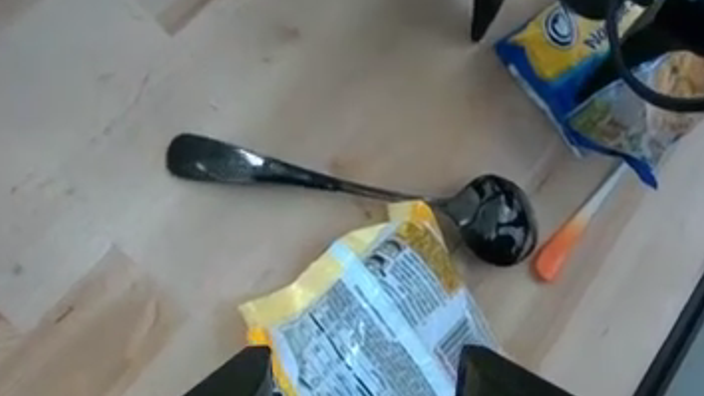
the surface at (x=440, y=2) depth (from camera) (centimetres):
35
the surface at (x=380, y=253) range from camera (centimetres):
28
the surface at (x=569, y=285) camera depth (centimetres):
37
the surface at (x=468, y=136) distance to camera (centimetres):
35
